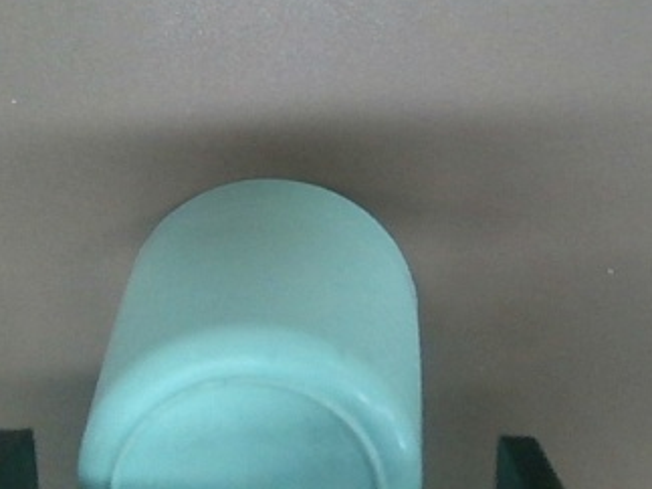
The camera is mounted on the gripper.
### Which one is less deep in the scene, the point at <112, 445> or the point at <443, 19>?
the point at <112, 445>

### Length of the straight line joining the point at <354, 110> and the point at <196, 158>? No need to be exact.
About 4 centimetres apart.

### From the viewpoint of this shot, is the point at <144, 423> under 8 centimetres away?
no

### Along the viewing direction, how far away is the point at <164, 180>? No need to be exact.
Roughly 20 centimetres from the viewpoint.

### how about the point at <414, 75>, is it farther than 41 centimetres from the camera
no

